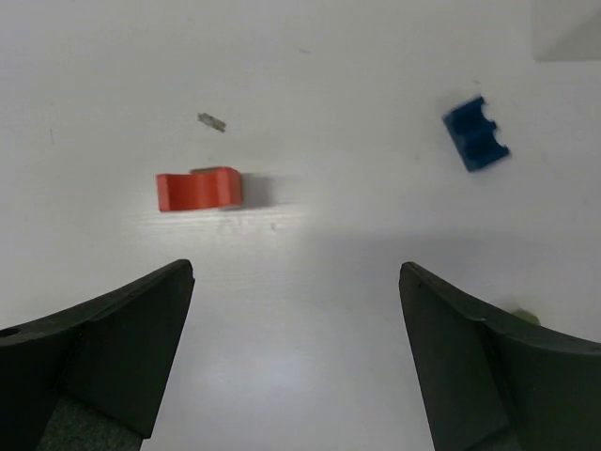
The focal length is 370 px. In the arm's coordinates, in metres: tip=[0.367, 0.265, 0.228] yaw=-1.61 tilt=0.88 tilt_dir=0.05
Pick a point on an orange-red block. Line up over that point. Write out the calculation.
Orange-red block: pixel (216, 187)
Going straight down, the gripper lands at: (326, 242)
Error right in the image ≈ -0.082 m
Error up in the image ≈ 0.047 m
Image right, in the arm's axes = (cos(yaw), sin(yaw)) = (cos(-1.61), sin(-1.61)) = (-0.039, -0.999)
Image up, in the arm's axes = (-sin(yaw), cos(yaw)) = (0.999, -0.039)
Move = error right × image right + error up × image up = -0.082 × (-0.039, -0.999) + 0.047 × (0.999, -0.039) = (0.050, 0.080) m
New position = tip + move = (0.367, 0.265) + (0.050, 0.080) = (0.417, 0.345) m
Distance to move = √(0.050² + 0.080²) = 0.094 m
Lined up before the move (within 0.02 m)? 0.094 ≥ 0.02, so no
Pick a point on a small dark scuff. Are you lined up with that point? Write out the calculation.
Small dark scuff: pixel (208, 119)
Going straight down, the gripper lands at: (326, 242)
Error right in the image ≈ -0.119 m
Error up in the image ≈ 0.122 m
Image right, in the arm's axes = (cos(yaw), sin(yaw)) = (cos(-1.61), sin(-1.61)) = (-0.039, -0.999)
Image up, in the arm's axes = (-sin(yaw), cos(yaw)) = (0.999, -0.039)
Move = error right × image right + error up × image up = -0.119 × (-0.039, -0.999) + 0.122 × (0.999, -0.039) = (0.127, 0.114) m
New position = tip + move = (0.367, 0.265) + (0.127, 0.114) = (0.494, 0.379) m
Distance to move = √(0.127² + 0.114²) = 0.171 m
Lined up (within 0.02 m)? 0.171 ≥ 0.02, so no
